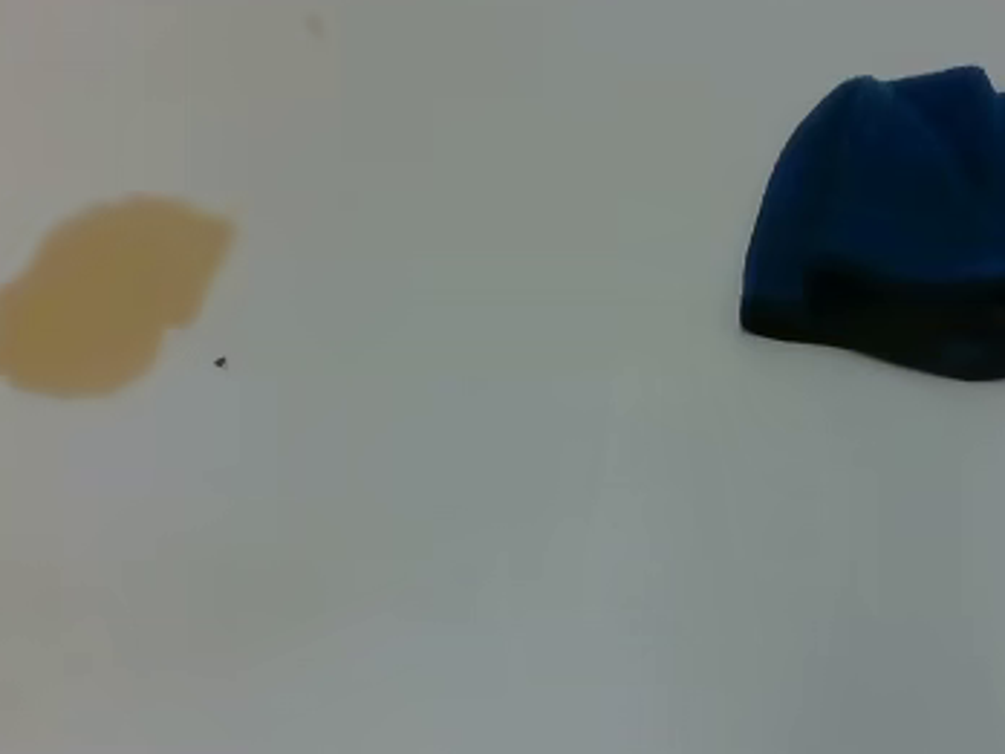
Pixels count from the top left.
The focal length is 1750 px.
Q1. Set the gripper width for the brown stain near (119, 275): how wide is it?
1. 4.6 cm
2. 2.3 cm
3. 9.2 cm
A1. 3

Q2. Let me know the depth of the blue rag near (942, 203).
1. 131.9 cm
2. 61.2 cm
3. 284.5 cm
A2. 2

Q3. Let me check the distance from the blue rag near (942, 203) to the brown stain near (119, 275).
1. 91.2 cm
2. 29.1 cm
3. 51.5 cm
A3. 2

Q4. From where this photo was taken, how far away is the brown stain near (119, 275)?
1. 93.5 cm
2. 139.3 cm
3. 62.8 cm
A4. 3

